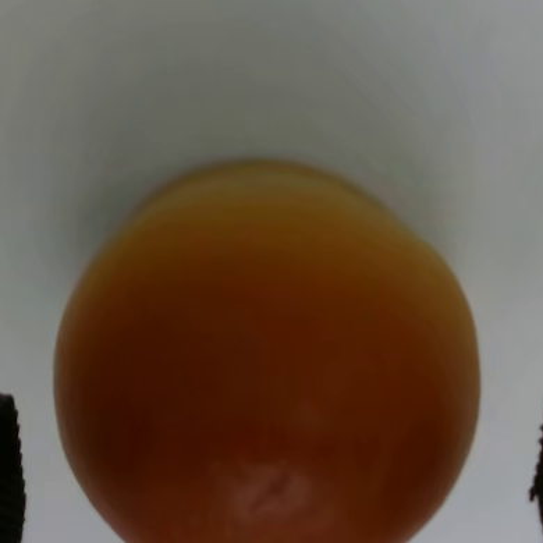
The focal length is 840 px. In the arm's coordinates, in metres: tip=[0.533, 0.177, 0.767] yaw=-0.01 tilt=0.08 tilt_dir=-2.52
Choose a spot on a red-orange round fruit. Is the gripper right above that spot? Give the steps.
Red-orange round fruit: at (266, 355)
Spot straight below the gripper: (276, 420)
Offset right in the picture ≈ -0.001 m
Offset up in the picture ≈ 0.014 m
Picture right, in the arm's axes = (cos(yaw), sin(yaw)) = (cos(-0.01), sin(-0.01)) = (1.000, -0.010)
Picture up, in the arm's axes = (-sin(yaw), cos(yaw)) = (0.010, 1.000)
Move = offset right × picture right + offset up × picture up = -0.001 × (1.000, -0.010) + 0.014 × (0.010, 1.000) = (-0.001, 0.014) m
Goal = tip + move = (0.533, 0.177) + (-0.001, 0.014) = (0.532, 0.191) m
Length of the move = √((-0.001)² + 0.014²) = 0.014 m
Lined up (within 0.02 m)? 0.014 < 0.02, so yes
